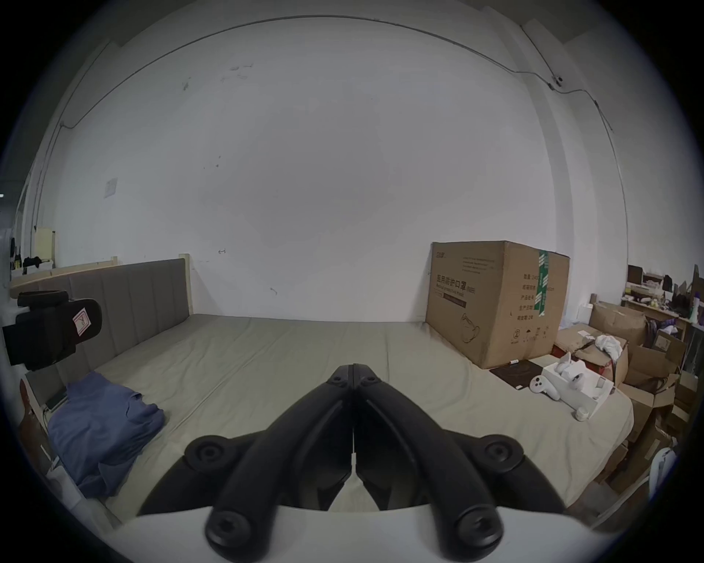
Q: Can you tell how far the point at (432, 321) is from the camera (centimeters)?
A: It's about 115.1 centimeters away.
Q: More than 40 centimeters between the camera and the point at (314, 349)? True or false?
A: true
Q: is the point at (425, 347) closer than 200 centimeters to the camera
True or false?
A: true
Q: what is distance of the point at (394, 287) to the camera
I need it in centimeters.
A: Roughly 119.8 centimeters from the viewpoint.
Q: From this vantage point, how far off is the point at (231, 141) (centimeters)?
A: About 95.5 centimeters.
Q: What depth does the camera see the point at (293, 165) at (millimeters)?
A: I'd estimate 1030 millimeters.
